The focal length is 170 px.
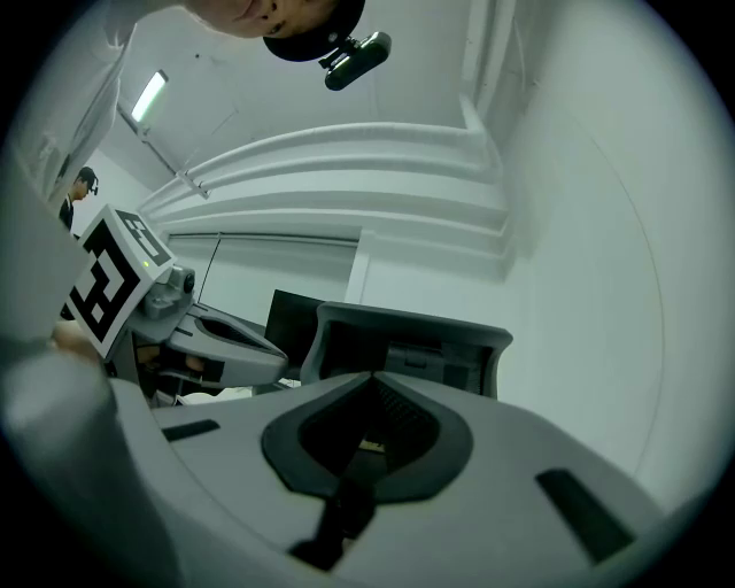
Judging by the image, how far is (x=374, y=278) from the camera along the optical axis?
1135mm

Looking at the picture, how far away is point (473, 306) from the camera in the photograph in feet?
3.427

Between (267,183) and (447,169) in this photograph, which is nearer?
(447,169)

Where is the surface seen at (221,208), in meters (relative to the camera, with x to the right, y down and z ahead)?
(-1.506, -0.848, 1.338)

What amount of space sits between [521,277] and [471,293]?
0.340 m

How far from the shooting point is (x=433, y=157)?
0.778 m

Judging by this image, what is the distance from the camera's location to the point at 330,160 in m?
0.861

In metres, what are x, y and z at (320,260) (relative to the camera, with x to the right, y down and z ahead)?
(-0.404, -0.264, 1.396)

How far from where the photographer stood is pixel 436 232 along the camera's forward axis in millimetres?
1156

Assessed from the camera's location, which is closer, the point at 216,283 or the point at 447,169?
the point at 447,169

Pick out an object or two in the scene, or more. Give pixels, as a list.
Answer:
- backrest (403, 350)

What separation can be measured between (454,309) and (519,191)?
0.953 meters

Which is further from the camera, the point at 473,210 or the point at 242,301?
the point at 242,301

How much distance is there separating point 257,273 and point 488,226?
1.961 metres

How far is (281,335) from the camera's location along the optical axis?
0.651m

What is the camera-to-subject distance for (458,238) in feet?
3.735

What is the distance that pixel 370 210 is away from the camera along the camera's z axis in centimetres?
121.5

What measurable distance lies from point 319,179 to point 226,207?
1053 mm
